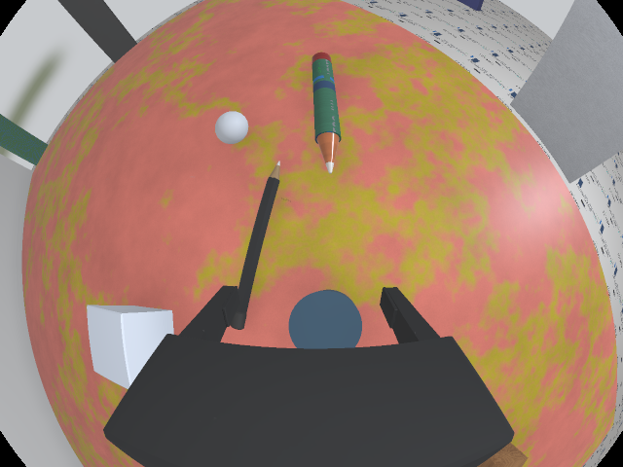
To aim at the cube at pixel [125, 339], where should the TCP go, across and up or down? Use inches. A rough figure will do. left by 5 in, then down by 1 in
sideways and vertical correction to aim the gripper at the ball? Use inches. A rough figure will do. left by 2 in, then up by 4 in
Is the marker at pixel [325, 108] right of the gripper or left of it? right
Do you need to move left to be aligned with the pencil at pixel [255, 247]? Yes or no? yes
By how much should the gripper move forward to bring its tips level with the marker at pixel [325, 108]? Use inches. A rough figure will do. 3 in
Given the gripper's current pointing direction, how far ahead of the fingertips is the ball? Use inches. A rough figure will do. 3 in
Point [372, 246] — left of the gripper or not? Yes or no? no
